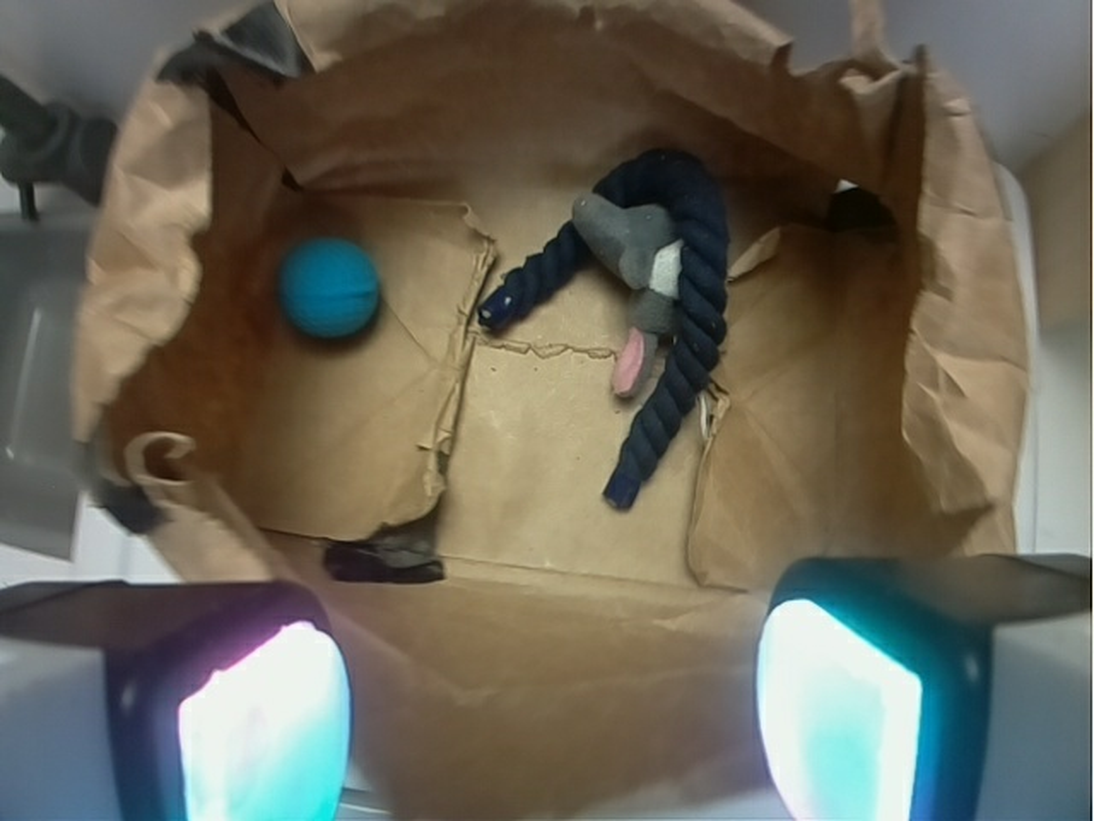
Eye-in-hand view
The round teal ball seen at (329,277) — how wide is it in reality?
Around 3.7 centimeters.
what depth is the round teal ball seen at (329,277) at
Around 21.6 centimeters.
